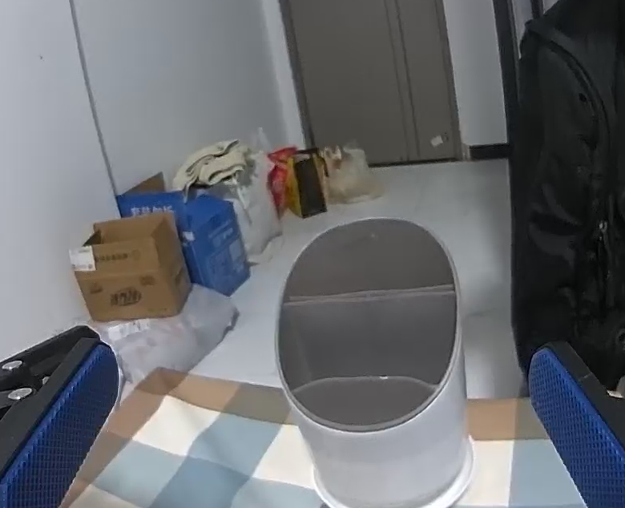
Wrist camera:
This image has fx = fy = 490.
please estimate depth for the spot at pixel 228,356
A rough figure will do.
49 in

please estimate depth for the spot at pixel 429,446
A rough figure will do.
10 in

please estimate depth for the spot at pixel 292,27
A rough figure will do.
97 in

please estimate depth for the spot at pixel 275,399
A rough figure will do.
17 in

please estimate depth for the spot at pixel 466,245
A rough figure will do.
62 in

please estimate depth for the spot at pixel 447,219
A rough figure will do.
71 in

